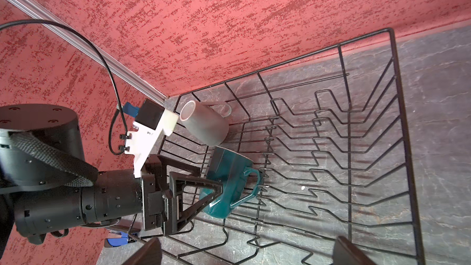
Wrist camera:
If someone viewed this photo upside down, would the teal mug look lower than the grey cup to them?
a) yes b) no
b) no
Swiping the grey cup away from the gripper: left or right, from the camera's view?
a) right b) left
b) left
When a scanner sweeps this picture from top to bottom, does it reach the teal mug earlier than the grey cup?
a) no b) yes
a) no
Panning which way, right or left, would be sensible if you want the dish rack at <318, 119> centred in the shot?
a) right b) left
a) right
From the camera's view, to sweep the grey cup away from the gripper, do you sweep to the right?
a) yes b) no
b) no
